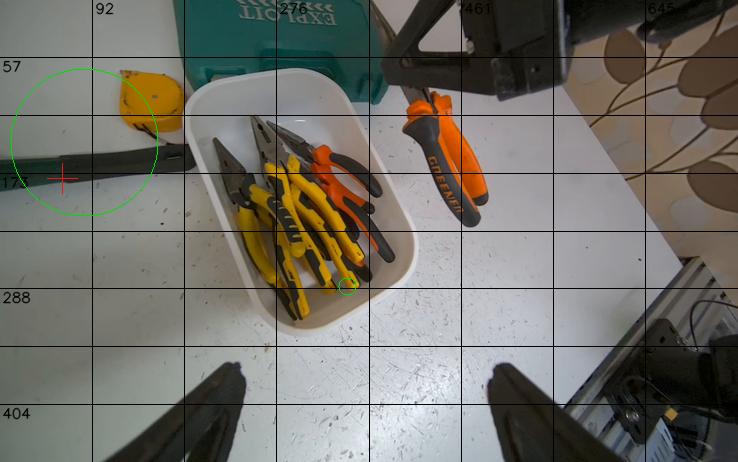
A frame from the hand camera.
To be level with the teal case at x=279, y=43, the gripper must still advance two hundred ninety-seven millimetres.
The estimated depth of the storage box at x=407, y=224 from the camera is two hundred sixty-five millimetres.
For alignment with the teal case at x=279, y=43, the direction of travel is left.
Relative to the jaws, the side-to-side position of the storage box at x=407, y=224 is forty millimetres right.
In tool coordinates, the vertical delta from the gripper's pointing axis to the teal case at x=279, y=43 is one hundred thirty-three millimetres up.
